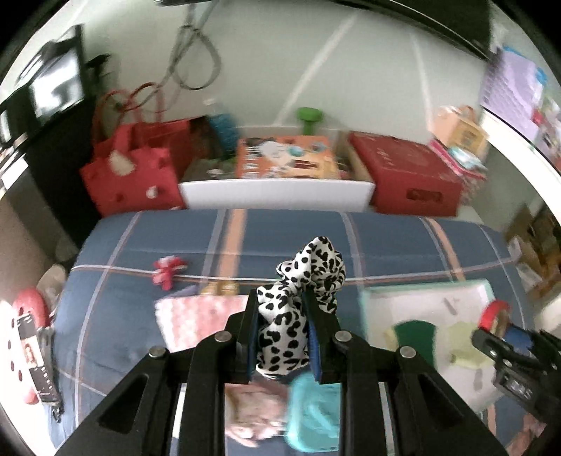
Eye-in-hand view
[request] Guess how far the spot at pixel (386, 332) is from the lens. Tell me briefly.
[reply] I'd say 0.242 m.
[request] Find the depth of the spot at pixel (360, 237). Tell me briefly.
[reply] Maybe 0.377 m.
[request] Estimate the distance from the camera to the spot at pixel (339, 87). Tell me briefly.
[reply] Somewhere near 0.520 m.
